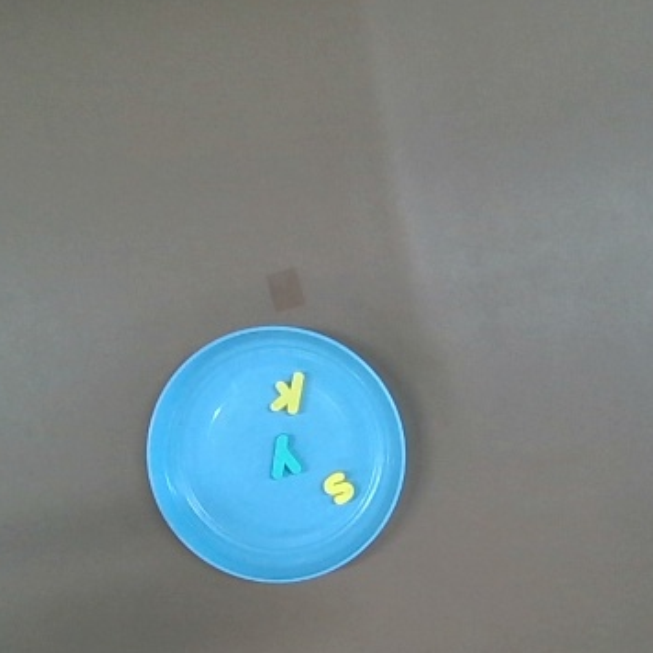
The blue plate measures 199 millimeters across.
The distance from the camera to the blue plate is 563 millimeters.
